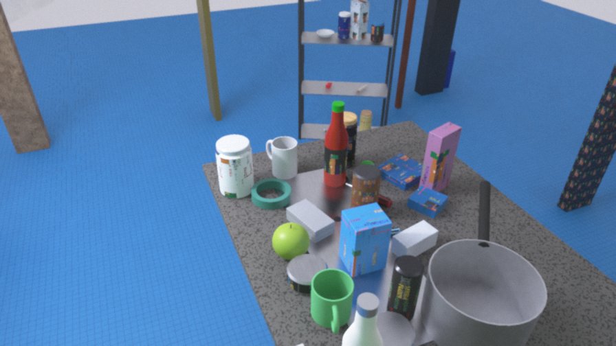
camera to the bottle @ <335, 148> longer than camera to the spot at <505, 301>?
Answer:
yes
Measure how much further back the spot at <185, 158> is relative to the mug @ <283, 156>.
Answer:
56.4 in
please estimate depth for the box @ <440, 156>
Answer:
44.3 in
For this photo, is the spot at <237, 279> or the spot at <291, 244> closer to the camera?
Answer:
the spot at <291, 244>
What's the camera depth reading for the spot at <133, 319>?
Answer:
68.0 in
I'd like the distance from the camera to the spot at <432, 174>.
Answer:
45.5 in
